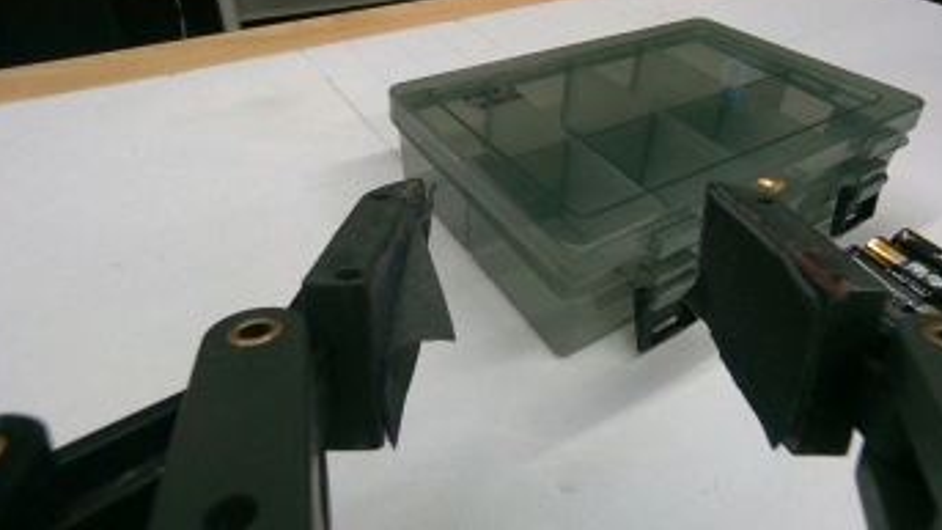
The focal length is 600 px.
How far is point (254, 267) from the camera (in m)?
0.23
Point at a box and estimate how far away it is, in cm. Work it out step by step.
Position in the image: (572, 141)
Opposite edges: (448, 226), (914, 122)
Apparent size = √((914 − 448)² + (226 − 122)²) = 477 px
Physical size ≈ 20.8 cm
Distance = focal length × physical size / apparent size = 600 × 20.8 / 477 = 26.2 cm
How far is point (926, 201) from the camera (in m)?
0.29
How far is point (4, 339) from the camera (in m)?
0.20
